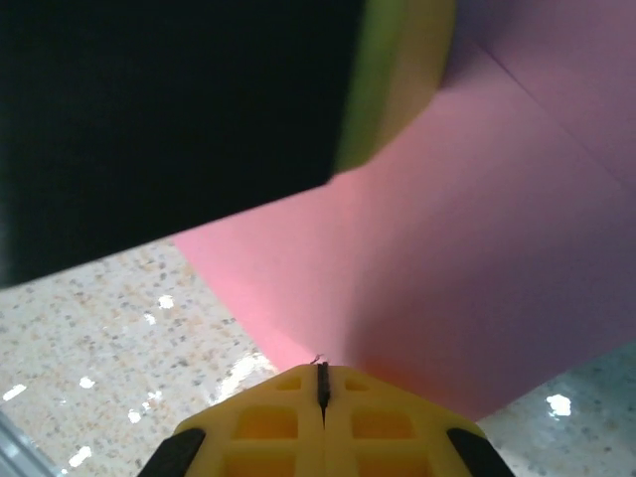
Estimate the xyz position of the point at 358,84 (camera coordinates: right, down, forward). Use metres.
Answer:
(0.004, -0.016, 0.040)

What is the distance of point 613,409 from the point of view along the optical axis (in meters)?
0.074

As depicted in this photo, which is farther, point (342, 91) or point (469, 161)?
point (469, 161)

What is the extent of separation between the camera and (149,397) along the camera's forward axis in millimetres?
148

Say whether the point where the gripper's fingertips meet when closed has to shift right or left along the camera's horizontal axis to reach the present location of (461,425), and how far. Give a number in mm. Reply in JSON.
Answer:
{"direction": "right", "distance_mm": 22}

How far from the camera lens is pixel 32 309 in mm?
173

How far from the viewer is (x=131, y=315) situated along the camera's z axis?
0.139m

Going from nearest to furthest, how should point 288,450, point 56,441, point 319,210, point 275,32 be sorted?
point 275,32, point 288,450, point 319,210, point 56,441

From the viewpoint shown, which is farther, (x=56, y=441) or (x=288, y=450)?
(x=56, y=441)

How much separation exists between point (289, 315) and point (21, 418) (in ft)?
0.681

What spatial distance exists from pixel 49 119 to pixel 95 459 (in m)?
0.213

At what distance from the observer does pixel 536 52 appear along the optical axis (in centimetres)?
6.4

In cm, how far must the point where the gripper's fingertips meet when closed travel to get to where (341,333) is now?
1.4

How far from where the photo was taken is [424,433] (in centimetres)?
6.1

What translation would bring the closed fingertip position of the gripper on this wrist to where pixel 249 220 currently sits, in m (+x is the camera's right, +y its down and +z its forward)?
(-0.020, -0.040, 0.009)

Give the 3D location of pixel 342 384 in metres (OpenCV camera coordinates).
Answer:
(0.005, 0.029, 0.080)

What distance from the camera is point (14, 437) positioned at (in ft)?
0.737

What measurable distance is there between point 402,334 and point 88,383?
0.148 metres

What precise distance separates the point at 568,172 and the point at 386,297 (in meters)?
0.044

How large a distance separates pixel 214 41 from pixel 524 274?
69 millimetres

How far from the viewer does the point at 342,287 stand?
0.095 meters

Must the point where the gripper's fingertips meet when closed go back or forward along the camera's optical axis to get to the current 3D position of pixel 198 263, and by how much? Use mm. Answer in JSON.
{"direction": "forward", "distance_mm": 23}

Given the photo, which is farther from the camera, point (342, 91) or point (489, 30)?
point (489, 30)

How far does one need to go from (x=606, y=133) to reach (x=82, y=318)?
0.577 feet

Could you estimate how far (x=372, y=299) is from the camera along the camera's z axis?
0.092 meters

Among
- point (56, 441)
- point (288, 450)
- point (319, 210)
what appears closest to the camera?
point (288, 450)

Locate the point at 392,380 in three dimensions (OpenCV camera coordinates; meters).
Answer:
(0.018, 0.034, 0.096)
